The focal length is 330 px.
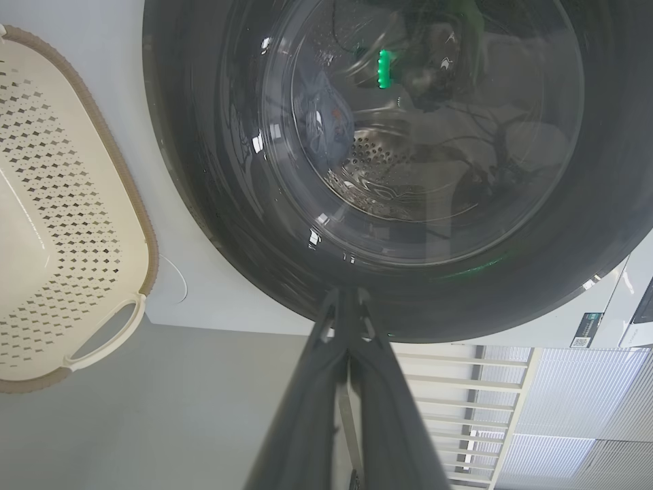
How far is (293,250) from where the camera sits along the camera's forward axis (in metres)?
0.370

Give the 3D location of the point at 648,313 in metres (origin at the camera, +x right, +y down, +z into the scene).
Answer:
(0.365, 0.079, 0.339)

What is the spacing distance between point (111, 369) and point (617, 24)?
708 mm

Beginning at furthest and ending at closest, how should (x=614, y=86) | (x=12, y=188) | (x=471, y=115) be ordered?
(x=12, y=188)
(x=471, y=115)
(x=614, y=86)

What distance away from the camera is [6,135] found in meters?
0.374

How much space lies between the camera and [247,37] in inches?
10.73

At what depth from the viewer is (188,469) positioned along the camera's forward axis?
67.9 cm

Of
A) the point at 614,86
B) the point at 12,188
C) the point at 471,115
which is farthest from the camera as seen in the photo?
the point at 12,188

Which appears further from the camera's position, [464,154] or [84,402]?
[84,402]

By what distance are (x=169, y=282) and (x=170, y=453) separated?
1.181 ft

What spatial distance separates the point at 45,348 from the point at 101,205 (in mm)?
164

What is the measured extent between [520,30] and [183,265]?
466 millimetres

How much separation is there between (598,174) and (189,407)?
761mm

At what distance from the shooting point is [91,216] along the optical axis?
0.422 m

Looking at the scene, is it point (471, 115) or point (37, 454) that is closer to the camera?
point (471, 115)

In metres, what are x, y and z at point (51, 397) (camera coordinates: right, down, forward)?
(-0.346, 0.193, 0.440)

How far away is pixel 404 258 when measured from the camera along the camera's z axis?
1.195 ft

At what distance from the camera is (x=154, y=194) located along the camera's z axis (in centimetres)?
41.7

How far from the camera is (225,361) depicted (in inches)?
31.78

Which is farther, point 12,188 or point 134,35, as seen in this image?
point 12,188

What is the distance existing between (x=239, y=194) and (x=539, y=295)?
31.9cm

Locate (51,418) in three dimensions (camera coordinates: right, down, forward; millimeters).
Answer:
(-346, 219, 439)

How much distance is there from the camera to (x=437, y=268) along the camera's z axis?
1.147 ft
